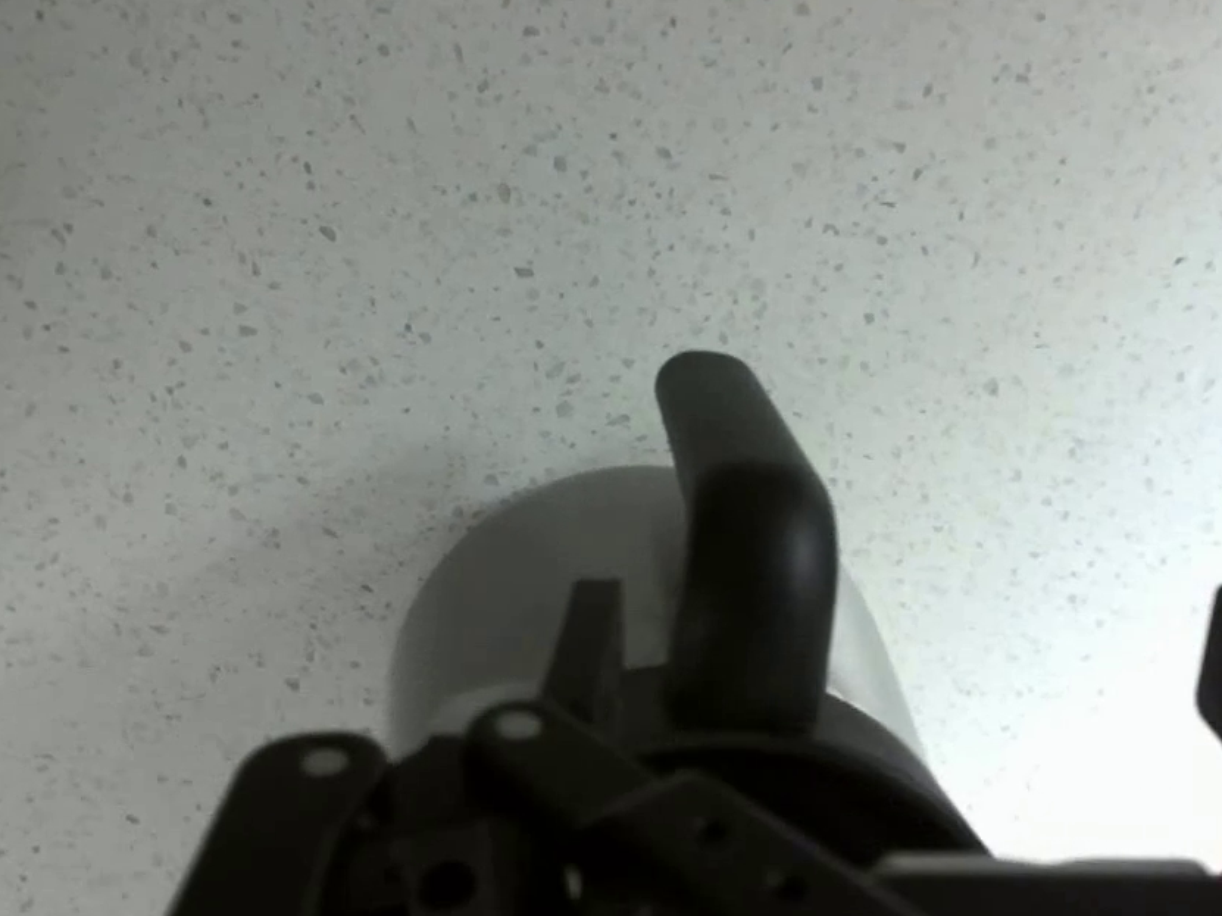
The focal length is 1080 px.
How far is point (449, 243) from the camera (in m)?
0.319
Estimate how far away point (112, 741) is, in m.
0.343
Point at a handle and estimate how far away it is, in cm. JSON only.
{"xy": [747, 680], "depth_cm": 18.4}
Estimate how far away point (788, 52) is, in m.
0.318
